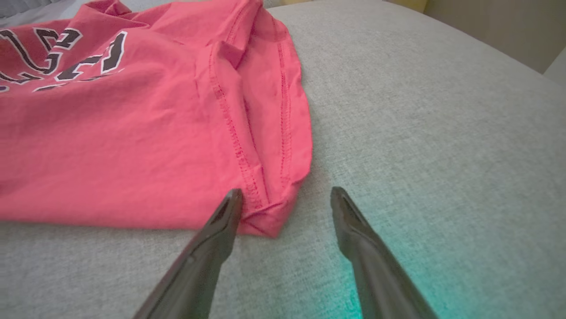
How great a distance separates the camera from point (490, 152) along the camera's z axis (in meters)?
0.123

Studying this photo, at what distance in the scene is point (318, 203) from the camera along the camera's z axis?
0.108 m

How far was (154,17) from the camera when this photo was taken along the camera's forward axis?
0.231 metres

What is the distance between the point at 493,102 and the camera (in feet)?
0.487

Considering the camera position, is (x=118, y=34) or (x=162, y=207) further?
(x=118, y=34)

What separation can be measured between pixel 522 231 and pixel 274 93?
0.153 meters

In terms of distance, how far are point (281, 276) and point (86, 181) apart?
4.45 inches

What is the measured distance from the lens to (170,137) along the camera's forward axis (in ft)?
0.422

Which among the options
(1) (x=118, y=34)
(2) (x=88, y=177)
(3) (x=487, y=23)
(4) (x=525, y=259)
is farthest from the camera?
(3) (x=487, y=23)

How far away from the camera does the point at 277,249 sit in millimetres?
97

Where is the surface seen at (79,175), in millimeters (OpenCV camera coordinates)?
(-111, -1, 114)

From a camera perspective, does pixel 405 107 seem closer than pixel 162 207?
No

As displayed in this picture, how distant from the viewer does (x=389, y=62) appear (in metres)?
0.177

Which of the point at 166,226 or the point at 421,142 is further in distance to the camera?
the point at 421,142

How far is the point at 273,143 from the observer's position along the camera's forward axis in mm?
124

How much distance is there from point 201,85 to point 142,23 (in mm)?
180

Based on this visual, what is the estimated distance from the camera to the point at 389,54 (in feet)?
0.607

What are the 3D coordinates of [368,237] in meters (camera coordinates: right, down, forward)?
(0.029, 0.021, 0.075)

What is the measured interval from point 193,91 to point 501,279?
7.40 inches

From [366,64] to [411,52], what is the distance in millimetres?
51

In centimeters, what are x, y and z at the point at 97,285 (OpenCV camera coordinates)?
(-8.0, 4.7, 9.1)

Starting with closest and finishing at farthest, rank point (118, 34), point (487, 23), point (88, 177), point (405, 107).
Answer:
point (88, 177)
point (405, 107)
point (118, 34)
point (487, 23)

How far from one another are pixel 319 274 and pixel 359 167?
5.9 cm
